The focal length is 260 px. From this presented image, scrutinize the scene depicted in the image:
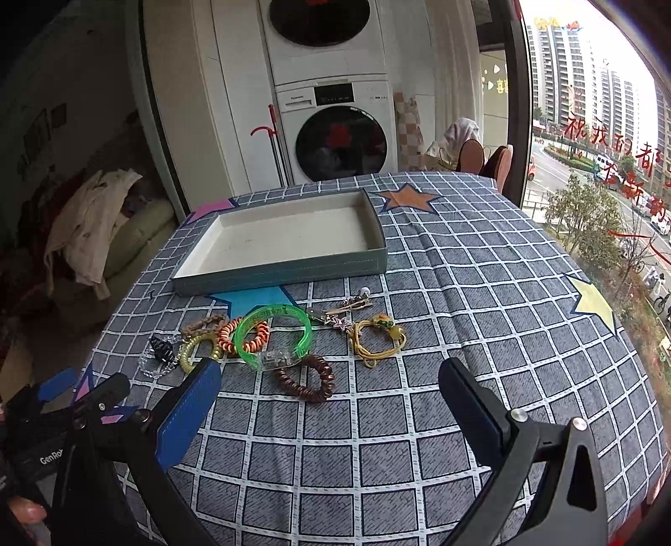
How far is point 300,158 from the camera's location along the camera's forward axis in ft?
4.207

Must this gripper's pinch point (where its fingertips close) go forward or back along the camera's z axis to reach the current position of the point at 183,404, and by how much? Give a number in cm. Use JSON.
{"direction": "back", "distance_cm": 5.8}

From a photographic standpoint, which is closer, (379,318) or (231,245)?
(379,318)

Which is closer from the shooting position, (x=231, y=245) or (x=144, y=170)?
(x=231, y=245)

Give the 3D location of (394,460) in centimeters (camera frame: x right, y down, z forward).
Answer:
(4.8, 12.4, 15.1)

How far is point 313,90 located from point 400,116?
0.502m

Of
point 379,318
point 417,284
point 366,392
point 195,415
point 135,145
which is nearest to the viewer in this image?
point 195,415

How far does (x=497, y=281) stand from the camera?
0.268 meters

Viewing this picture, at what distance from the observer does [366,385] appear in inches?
7.94

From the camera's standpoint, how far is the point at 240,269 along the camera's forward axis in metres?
0.299

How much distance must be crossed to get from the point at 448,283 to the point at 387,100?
4.183 feet

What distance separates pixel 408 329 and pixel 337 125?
127.7cm

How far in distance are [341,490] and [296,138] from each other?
1425 millimetres

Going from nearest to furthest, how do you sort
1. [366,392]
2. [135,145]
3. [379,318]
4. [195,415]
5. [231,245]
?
[195,415] → [366,392] → [379,318] → [231,245] → [135,145]

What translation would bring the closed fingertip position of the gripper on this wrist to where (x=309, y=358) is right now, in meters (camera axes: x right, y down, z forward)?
(-0.017, 0.023, 0.080)

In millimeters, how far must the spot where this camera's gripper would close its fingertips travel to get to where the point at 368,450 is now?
93

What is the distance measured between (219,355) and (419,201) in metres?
0.425

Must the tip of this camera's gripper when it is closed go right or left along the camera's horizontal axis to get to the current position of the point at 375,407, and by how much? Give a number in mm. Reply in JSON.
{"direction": "right", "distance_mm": 36}

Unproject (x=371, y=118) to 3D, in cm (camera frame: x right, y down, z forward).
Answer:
(22.6, -88.6, 114.1)

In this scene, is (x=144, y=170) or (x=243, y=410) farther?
(x=144, y=170)

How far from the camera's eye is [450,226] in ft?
1.225

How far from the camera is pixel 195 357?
9.77 inches

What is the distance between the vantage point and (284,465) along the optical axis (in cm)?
15.7

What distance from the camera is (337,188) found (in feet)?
1.816

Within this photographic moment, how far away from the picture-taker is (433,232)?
362 millimetres

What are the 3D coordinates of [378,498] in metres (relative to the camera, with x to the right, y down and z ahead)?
(0.034, 0.145, 0.131)

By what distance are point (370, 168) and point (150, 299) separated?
51.08 inches
